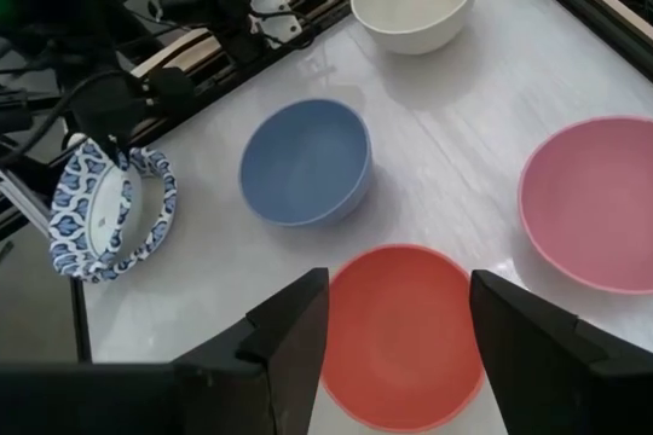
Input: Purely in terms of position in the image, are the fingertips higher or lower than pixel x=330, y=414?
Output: The fingertips are higher in the image.
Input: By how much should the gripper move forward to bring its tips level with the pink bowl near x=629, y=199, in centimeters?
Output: Approximately 23.3 centimeters.
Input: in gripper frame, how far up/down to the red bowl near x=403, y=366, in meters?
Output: For the arm to point straight at the red bowl near x=403, y=366, its up/down shift in the gripper frame is 0.199 meters down.
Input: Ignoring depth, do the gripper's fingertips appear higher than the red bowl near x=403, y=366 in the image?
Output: Yes.
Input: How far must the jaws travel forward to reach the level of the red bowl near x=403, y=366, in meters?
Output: 0.194 meters from the fingertips.
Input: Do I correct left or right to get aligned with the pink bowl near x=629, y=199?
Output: From what I can see, right.
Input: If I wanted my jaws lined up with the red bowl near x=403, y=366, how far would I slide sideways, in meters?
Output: Something like 0.029 meters right.
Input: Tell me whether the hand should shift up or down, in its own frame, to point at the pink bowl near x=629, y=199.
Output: Shift down.
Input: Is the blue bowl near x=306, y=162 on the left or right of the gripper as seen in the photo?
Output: My answer: left.
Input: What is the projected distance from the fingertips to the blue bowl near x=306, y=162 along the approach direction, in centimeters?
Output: 36.5 centimeters.
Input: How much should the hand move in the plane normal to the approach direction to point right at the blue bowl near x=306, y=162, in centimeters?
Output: Move the gripper 7.6 centimeters left and 4.5 centimeters down.
